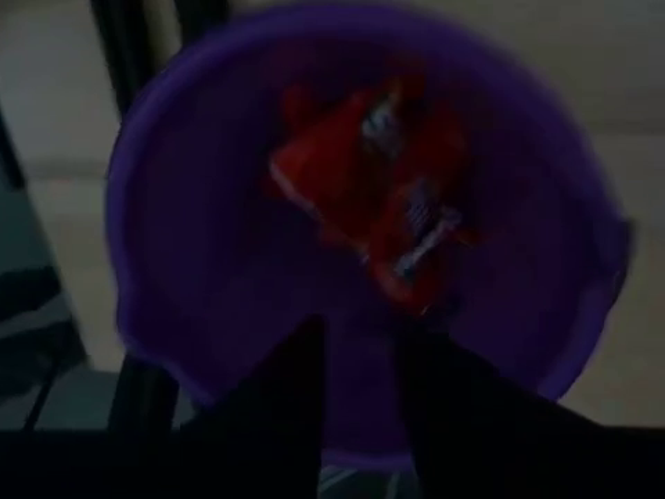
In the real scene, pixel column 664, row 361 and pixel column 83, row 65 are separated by 40 cm, point to point.
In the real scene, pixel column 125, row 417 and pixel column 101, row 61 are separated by 21 cm, point to point.
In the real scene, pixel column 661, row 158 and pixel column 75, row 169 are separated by 36 cm, point to point.
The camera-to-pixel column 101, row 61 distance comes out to 27 cm.
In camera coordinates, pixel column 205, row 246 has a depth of 19 cm.
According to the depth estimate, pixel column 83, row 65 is 27 cm from the camera.
